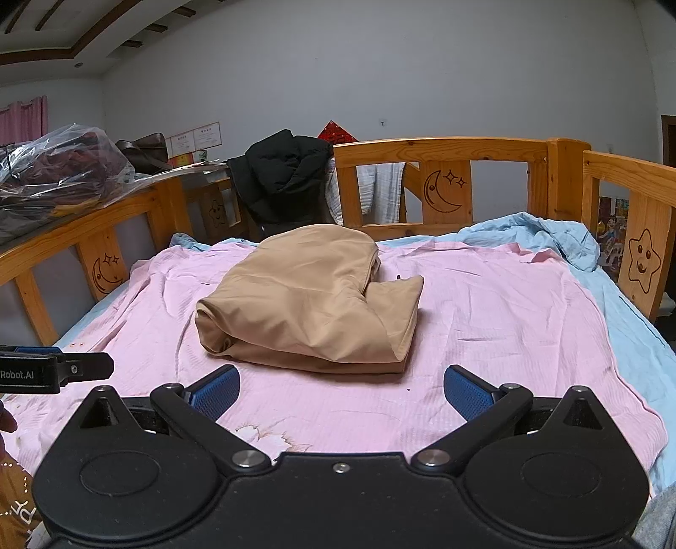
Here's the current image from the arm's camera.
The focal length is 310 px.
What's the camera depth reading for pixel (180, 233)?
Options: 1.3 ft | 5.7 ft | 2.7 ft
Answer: 2.7 ft
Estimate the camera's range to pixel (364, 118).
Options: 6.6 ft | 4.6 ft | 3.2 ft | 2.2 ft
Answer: 6.6 ft
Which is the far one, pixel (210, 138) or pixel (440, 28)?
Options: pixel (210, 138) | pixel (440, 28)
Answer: pixel (210, 138)
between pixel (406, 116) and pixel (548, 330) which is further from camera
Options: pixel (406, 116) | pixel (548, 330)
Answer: pixel (406, 116)
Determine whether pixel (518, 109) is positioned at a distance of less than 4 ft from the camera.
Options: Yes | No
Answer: No
